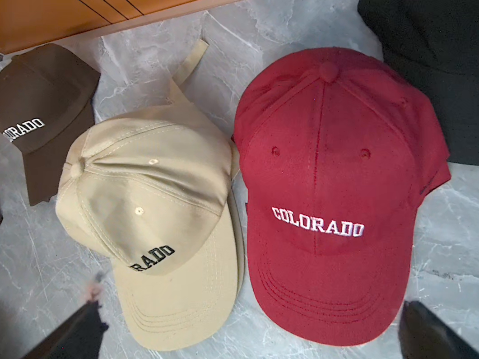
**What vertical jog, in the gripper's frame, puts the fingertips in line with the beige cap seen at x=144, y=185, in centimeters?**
Down: 7.8 cm.

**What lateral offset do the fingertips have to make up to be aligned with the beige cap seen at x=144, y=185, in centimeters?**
Left: 10.7 cm.

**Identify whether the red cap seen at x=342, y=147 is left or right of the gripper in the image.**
Right.

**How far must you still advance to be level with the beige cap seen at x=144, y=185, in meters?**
0.190 m.

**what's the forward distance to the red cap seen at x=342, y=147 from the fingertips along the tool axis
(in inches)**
5.6 in.

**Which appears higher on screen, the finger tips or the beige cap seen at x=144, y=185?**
The beige cap seen at x=144, y=185.

